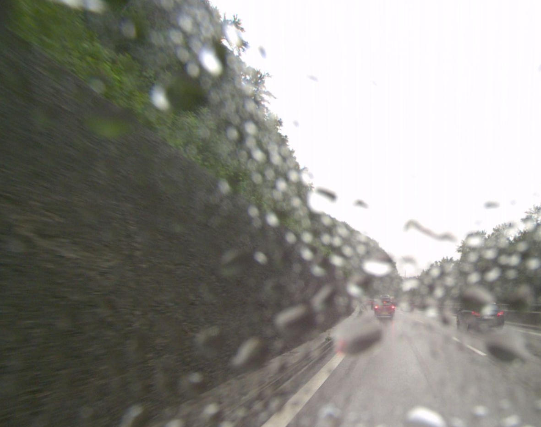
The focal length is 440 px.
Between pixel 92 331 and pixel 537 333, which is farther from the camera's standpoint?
pixel 537 333

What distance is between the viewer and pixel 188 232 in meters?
8.78

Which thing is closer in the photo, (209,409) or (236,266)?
(209,409)

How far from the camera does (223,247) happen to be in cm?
998

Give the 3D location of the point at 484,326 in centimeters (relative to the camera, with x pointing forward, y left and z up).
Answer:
(1790, -946, -483)

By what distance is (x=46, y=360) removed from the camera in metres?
4.49

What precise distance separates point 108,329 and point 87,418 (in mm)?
1068

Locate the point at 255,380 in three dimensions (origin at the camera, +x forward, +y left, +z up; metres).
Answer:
(7.92, 0.27, -2.92)

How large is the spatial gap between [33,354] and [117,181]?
10.1 feet

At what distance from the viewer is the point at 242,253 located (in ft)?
36.9

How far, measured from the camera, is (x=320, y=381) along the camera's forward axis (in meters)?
8.19

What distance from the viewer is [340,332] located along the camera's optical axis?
19208 millimetres

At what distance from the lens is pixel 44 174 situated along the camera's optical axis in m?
5.66

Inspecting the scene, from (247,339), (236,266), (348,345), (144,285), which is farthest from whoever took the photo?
(348,345)

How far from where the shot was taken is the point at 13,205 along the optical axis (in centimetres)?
507

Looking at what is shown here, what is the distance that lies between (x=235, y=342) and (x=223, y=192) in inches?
165

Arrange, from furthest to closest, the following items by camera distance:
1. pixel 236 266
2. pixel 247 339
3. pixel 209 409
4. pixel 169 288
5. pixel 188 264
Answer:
1. pixel 236 266
2. pixel 247 339
3. pixel 188 264
4. pixel 169 288
5. pixel 209 409

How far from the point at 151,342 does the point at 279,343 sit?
5.74m

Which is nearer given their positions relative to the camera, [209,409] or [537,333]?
[209,409]

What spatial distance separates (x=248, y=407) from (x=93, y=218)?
3.09m

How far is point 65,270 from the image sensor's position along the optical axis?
5.26 metres

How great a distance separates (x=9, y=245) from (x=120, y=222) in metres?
2.01

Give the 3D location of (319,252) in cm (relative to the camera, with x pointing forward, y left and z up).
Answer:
(2950, -327, -247)
